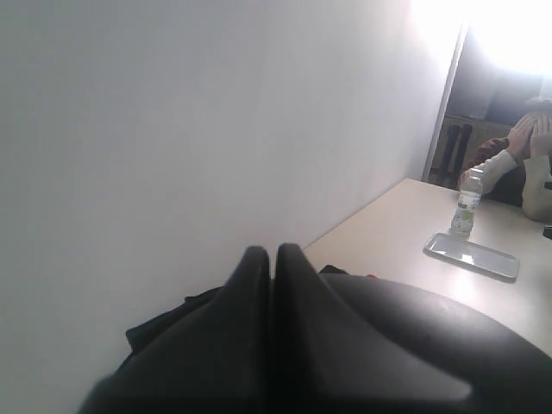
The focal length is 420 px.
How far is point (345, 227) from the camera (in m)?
0.926
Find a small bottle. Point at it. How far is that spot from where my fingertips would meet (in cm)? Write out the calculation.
Where the fingertips would meet: at (278, 301), depth ≈ 12.0 cm
Small bottle: at (472, 185), depth ≈ 92.6 cm
Forward = object depth - fingertip depth = 92.6 - 12.0 = 80.6 cm
Right of the fingertips ≈ 43.0 cm
Down from the fingertips ≈ -3.6 cm
Distance = sqrt(forward^2 + right^2 + down^2) = sqrt(80.6^2 + 43.0^2 + (-3.6)^2) = 91.4 cm
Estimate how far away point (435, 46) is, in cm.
106.9
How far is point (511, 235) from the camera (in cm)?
100.2
